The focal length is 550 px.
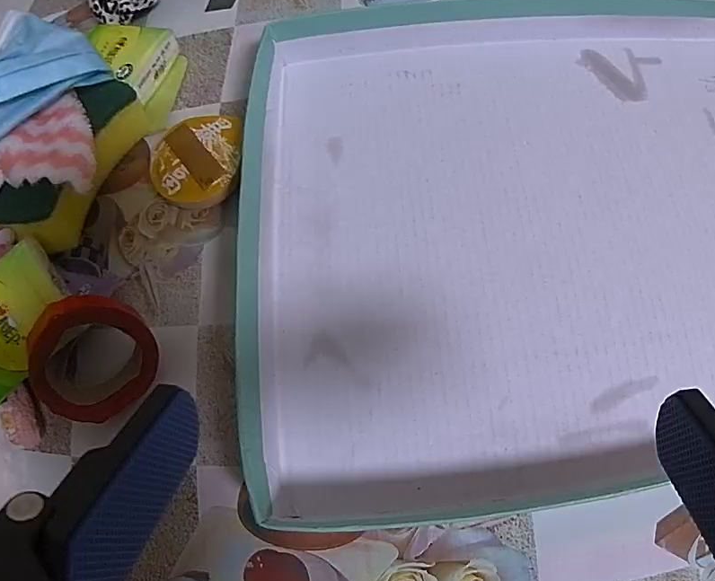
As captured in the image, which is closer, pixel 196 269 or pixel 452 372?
pixel 452 372

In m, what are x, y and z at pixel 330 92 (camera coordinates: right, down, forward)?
(-0.015, -0.101, 0.269)

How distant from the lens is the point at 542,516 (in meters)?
0.193

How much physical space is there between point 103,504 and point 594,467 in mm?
180

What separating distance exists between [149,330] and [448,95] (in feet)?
0.589

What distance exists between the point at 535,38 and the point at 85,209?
0.250 meters

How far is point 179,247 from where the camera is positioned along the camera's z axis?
254 mm

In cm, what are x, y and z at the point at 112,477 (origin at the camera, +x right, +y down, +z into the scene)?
(-4.0, 3.1, 8.0)

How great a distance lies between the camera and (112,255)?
25.8 cm

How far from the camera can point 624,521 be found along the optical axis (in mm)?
186

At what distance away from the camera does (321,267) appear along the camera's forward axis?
0.238m

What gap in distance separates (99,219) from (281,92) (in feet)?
0.386

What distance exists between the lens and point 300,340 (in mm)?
228

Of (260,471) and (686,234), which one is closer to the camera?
(260,471)

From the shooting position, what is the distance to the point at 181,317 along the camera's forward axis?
243 mm

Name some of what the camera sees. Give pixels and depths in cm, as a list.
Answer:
- teal tray (256, 224): 22.4 cm

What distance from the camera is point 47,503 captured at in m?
0.072

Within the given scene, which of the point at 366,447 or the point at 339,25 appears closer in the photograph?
the point at 366,447
